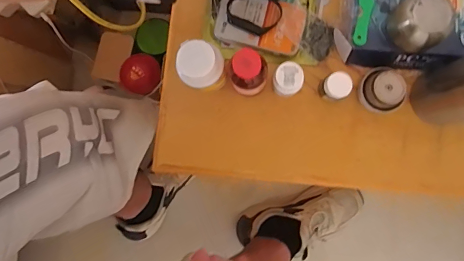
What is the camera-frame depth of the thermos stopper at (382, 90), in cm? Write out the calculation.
Edge pixels: (357, 90), (408, 90)
Actual size across the line of sight ≈ 5.9 cm
Size in the image = 408 - 357 = 51 px
Focal length ≈ 380 px
Depth = focal length × actual size / size in the image = 380 × 5.9 / 51 = 44.0 cm
